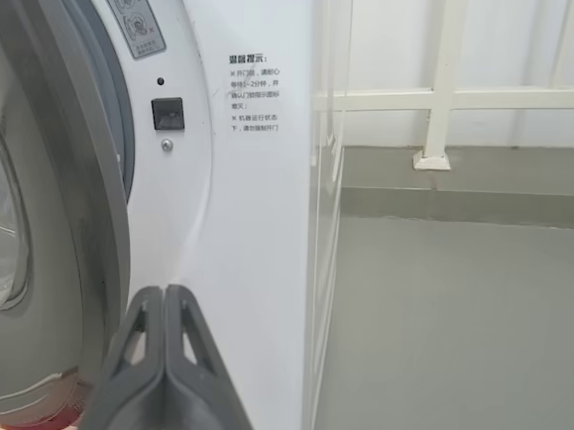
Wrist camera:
Along the camera's viewing axis, the point at (390,343) is 74 centimetres out.
Between the point at (515,414) and the point at (483,188), the distance is 45 centimetres.
Measured in 3D, the distance from the point at (466,370) to the point at (572,354) is 14 centimetres.
The z-distance from the camera to the point at (411,216) is 101 centimetres.
The distance from the camera to the point at (572,354) is 75 centimetres.
